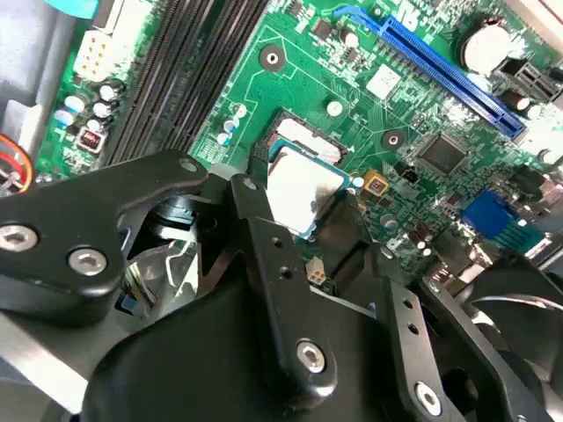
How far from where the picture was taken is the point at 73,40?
15.9 cm

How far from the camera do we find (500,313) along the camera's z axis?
0.16 metres

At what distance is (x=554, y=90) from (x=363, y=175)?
0.10 m

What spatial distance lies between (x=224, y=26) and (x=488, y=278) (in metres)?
0.17

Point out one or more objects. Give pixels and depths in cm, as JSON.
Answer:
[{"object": "open socket", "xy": [304, 138], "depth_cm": 17.7}, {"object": "cpu", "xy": [303, 187], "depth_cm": 15.0}]

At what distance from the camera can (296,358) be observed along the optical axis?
61 millimetres

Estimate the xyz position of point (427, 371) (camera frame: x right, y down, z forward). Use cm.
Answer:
(3.2, 3.5, 7.5)

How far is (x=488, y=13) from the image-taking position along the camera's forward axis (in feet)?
0.50

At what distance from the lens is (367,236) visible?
0.423 feet

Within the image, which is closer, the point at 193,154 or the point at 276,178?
the point at 276,178

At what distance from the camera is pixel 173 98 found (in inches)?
6.59

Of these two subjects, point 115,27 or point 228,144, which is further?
point 228,144

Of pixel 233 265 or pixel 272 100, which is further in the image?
pixel 272 100

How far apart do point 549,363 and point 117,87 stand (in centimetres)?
21.4

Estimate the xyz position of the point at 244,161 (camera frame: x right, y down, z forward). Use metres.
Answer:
(-0.020, -0.026, 0.188)

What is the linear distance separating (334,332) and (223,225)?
49 mm

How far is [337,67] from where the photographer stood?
16.5 cm

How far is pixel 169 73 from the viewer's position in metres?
0.16
